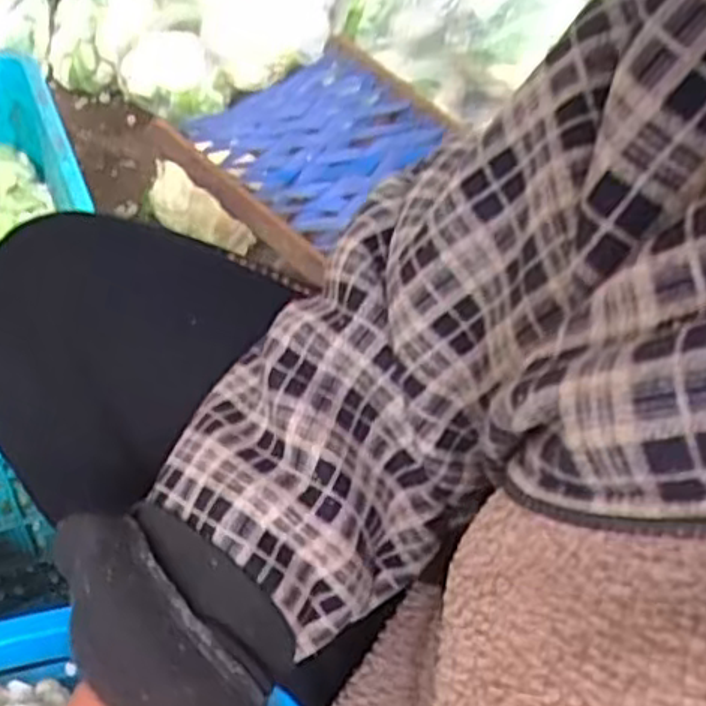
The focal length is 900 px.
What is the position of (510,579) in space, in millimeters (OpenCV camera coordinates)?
(42, 62, 254)

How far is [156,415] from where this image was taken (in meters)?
0.415

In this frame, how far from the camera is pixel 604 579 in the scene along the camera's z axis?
0.764 ft

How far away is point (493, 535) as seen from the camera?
0.260 metres

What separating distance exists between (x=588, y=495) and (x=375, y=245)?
0.169m

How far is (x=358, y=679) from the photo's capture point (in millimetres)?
364

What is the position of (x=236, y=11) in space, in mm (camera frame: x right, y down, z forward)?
(-170, -482, 1278)

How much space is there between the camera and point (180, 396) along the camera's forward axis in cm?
41.8

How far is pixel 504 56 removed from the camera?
105.9 centimetres

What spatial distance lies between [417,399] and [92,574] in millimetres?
132

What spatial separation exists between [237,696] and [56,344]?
196 mm

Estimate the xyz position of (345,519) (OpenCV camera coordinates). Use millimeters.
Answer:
(-4, 61, 333)

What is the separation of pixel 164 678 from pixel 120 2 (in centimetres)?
133.3

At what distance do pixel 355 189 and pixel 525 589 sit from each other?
65.8 centimetres

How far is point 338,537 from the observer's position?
33.1 cm

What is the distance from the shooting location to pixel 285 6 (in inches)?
50.66

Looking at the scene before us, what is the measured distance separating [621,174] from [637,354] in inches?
1.89

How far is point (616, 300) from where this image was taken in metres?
0.214
